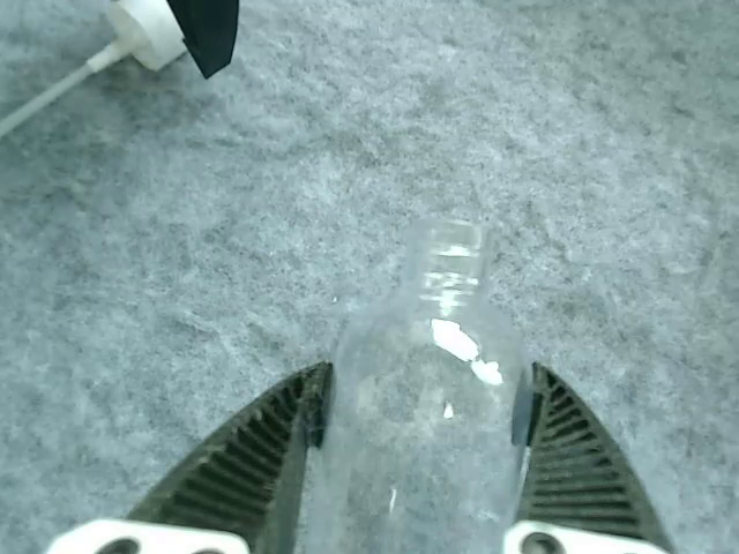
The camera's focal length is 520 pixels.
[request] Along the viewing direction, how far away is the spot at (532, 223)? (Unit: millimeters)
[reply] It's 178 millimeters away.
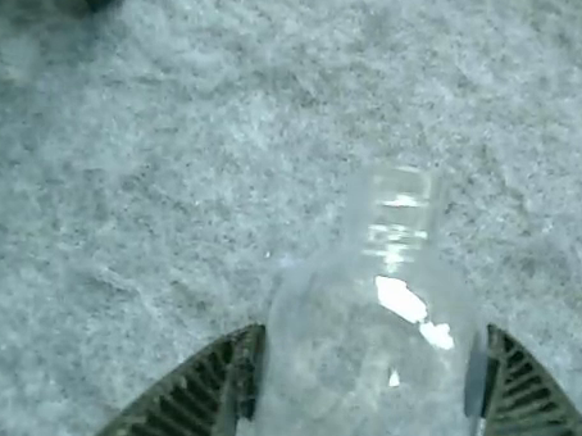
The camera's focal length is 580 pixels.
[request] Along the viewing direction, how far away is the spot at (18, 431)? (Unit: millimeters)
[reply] It's 141 millimeters away.
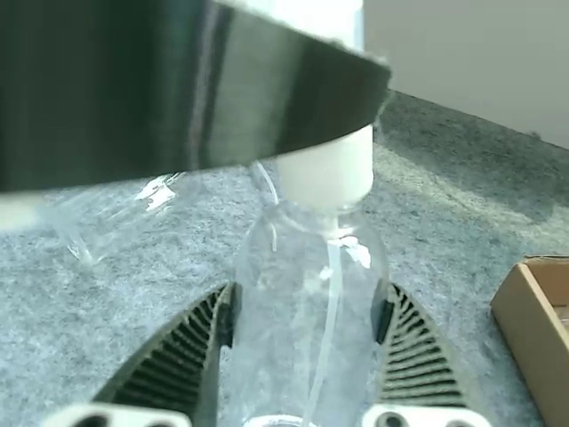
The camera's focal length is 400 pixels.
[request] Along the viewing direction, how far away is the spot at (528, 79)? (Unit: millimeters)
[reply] It's 381 millimeters away.
